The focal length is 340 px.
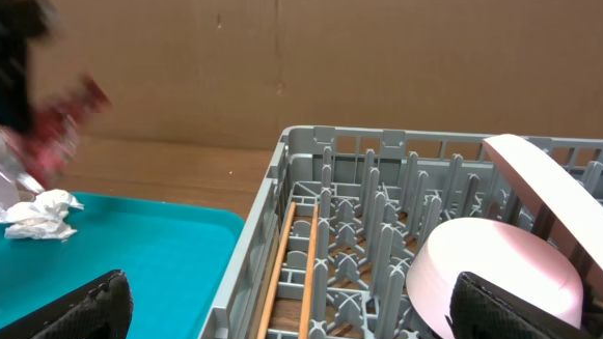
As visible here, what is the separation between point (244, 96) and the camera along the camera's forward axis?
2.008ft

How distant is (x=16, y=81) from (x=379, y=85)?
480 mm

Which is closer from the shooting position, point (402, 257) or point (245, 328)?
point (245, 328)

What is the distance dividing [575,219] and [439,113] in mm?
401

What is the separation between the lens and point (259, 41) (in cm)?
56.6

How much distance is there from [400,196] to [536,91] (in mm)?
290

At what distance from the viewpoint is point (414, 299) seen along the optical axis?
26.2cm

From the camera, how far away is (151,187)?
51.6cm

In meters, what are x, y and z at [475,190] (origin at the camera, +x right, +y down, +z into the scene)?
(0.218, 0.026, 0.428)

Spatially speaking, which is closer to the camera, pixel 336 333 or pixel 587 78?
pixel 336 333

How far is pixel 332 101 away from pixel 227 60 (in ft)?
0.65

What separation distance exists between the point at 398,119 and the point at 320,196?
24.1 centimetres

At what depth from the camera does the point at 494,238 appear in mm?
264

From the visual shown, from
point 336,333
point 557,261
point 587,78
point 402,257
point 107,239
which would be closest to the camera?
point 557,261

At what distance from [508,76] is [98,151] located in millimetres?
731

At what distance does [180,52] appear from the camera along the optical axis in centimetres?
59.4

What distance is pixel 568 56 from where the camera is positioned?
51.4 cm

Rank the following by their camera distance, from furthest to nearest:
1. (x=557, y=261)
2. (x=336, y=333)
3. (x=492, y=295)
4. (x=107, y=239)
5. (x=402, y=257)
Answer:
1. (x=107, y=239)
2. (x=402, y=257)
3. (x=336, y=333)
4. (x=557, y=261)
5. (x=492, y=295)

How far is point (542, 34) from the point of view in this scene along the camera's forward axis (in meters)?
0.51

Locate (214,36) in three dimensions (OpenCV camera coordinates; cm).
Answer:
(-15.1, -23.0, 57.3)

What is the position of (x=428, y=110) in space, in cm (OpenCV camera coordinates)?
(21.3, -10.0, 57.4)

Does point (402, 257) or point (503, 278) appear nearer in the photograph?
point (503, 278)

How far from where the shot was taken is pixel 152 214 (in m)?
0.44
